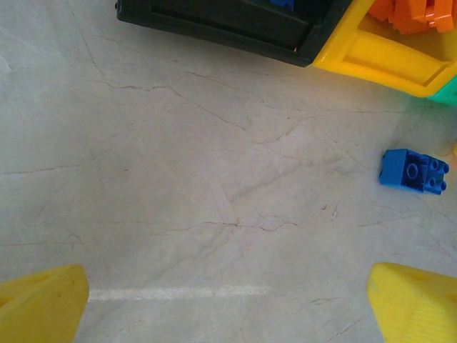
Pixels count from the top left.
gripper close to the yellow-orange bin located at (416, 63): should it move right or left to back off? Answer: left
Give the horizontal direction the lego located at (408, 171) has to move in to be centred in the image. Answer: left
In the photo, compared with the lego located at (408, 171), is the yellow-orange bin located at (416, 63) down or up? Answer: up
